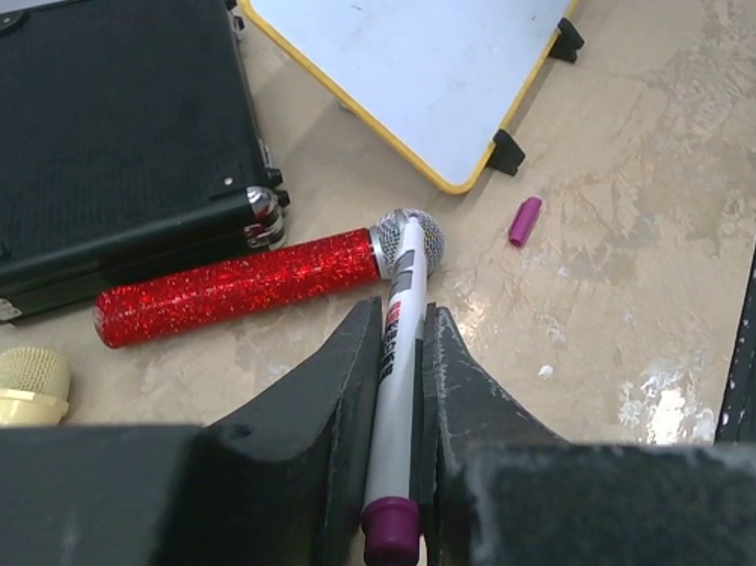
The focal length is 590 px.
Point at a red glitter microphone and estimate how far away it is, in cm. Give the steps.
Pixel: (163, 307)
Edge pixels: (95, 319), (442, 234)
Span in pixels = √((442 − 95)² + (319 − 234)²) = 357 px
True span ≈ 22.9 cm
Distance from the camera = focal length × true span / span in pixels = 590 × 22.9 / 357 = 37.8 cm
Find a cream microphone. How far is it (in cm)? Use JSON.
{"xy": [23, 391], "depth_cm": 33.4}
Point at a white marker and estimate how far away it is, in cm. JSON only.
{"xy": [391, 512], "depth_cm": 8.7}
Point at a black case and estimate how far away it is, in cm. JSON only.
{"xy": [116, 163], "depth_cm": 41.2}
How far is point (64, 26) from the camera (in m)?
0.50
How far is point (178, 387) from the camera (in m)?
0.38
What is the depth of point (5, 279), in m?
0.36
